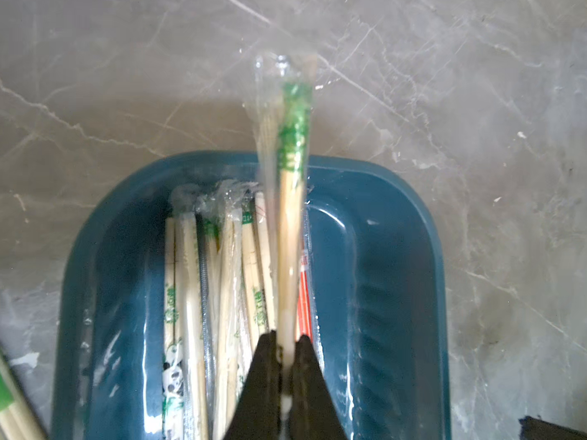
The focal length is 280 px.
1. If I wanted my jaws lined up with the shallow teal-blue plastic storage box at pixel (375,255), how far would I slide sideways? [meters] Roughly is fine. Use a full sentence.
Taken left-right from the claw, the shallow teal-blue plastic storage box at pixel (375,255) is located 0.06 meters right.
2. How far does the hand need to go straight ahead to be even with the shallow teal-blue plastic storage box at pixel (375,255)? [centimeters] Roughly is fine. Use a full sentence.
Only counting the approach direction, the shallow teal-blue plastic storage box at pixel (375,255) is forward of the fingertip plane by 8 centimeters.
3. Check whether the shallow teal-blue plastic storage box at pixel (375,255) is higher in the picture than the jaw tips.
Yes.
